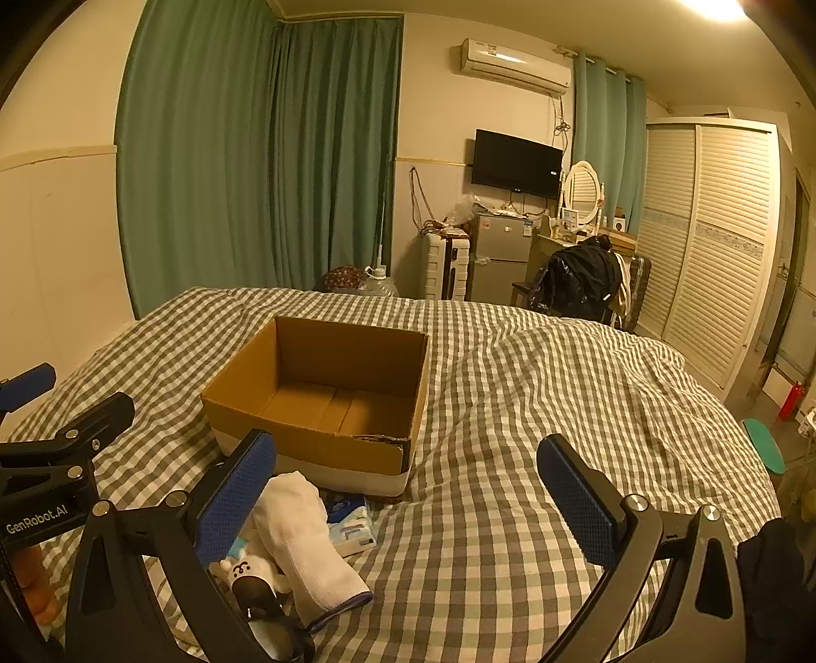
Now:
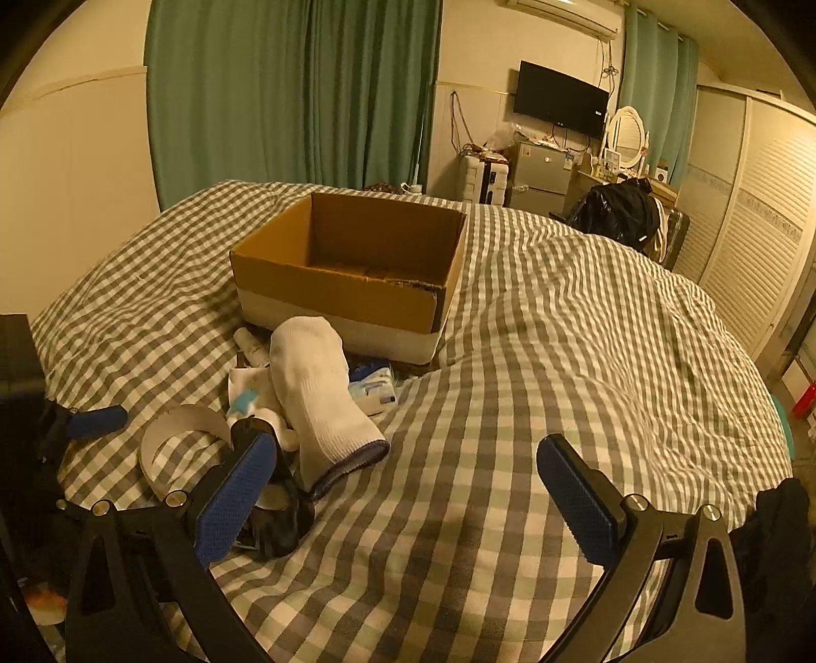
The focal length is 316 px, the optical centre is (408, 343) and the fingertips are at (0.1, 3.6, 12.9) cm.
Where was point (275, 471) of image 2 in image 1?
[273, 611]
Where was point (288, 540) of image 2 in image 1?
out of view
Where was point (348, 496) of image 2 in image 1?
[342, 634]
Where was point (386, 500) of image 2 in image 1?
[376, 641]
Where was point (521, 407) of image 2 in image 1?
[488, 556]
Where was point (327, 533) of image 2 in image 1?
out of view
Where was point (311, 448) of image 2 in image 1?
[303, 596]
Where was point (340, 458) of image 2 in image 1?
[330, 607]
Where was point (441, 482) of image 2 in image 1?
[420, 630]
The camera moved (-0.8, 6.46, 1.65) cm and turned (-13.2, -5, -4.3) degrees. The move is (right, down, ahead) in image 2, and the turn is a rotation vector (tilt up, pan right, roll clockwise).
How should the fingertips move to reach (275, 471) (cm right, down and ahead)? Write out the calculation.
Same point in image 1: (273, 611)
Lens distortion: too large to triangulate
Depth by eye ≈ 15.2 cm
Right of the camera ≈ -7.3 cm
Down from the camera ≈ 7.1 cm
From the fingertips = (right, down, depth) - fingertips = (-7.3, 7.1, 15.2) - (0.1, 3.6, 12.9) = (-7.4, 3.5, 2.3) cm
Would the fingertips close on that exact spot? no
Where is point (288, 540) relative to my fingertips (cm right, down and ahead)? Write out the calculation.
Same point in image 1: out of view, so can't triangulate
Depth by eye ≈ 13.3 cm
Right of the camera ≈ -6.3 cm
Down from the camera ≈ 10.3 cm
From the fingertips = (right, down, depth) - fingertips = (-6.3, 10.3, 13.3) - (0.1, 3.6, 12.9) = (-6.4, 6.7, 0.4) cm
Would the fingertips close on that exact spot? no
